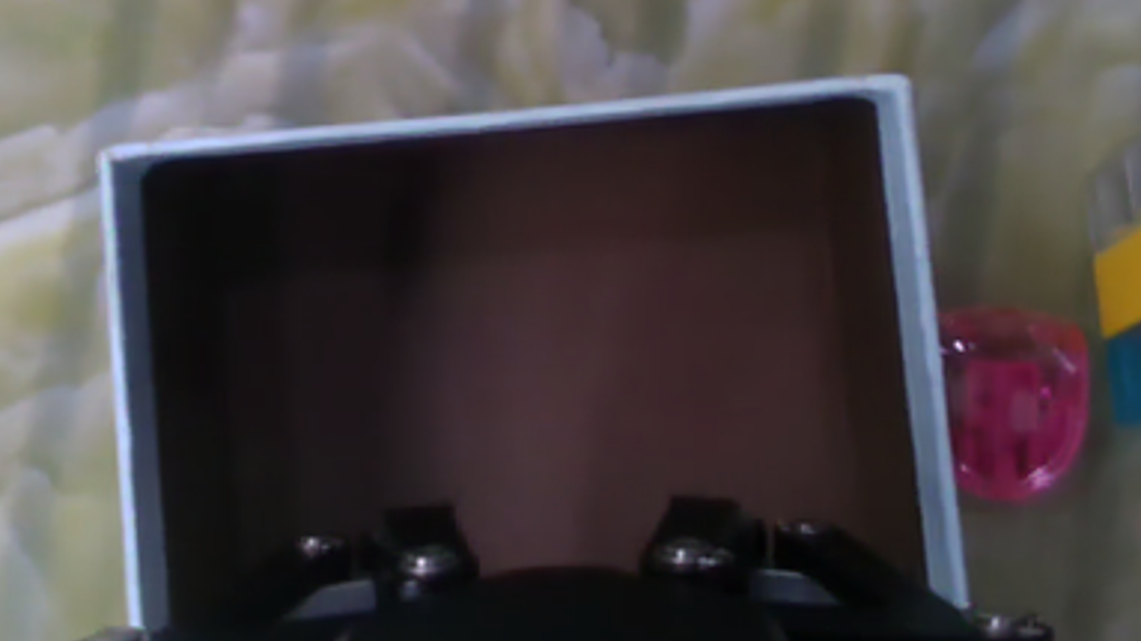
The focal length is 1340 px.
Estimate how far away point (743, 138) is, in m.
0.313
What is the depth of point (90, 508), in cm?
30.5
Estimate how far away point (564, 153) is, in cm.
31.0
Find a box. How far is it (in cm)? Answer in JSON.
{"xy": [546, 314], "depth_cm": 30.8}
